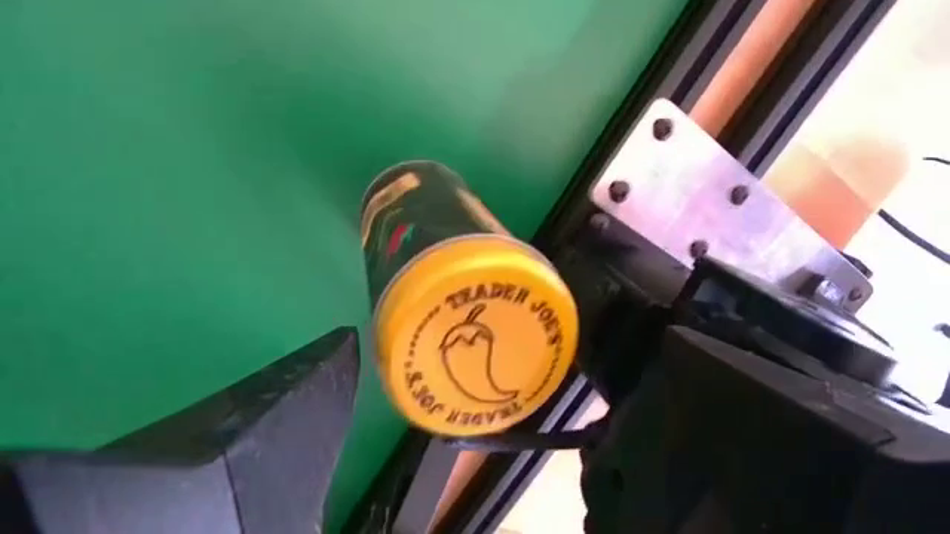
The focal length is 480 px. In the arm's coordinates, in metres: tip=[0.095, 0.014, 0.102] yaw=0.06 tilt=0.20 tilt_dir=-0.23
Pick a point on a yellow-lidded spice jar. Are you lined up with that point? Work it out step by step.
Yellow-lidded spice jar: at (462, 341)
Spot straight below the gripper: (507, 316)
Gap right in the image ≈ -0.011 m
Gap up in the image ≈ -0.005 m
Image right, in the arm's axes = (cos(yaw), sin(yaw)) = (cos(0.06), sin(0.06)) = (0.998, 0.060)
Image up, in the arm's axes = (-sin(yaw), cos(yaw)) = (-0.060, 0.998)
Move = gap right × image right + gap up × image up = -0.011 × (0.998, 0.060) + (-0.005) × (-0.060, 0.998) = (-0.011, -0.006) m
Goal = tip + move = (0.095, 0.014) + (-0.011, -0.006) = (0.084, 0.008) m
Distance to move = √((-0.011)² + (-0.006)²) = 0.013 m
Lined up (within 0.02 m)? 0.013 < 0.02, so yes
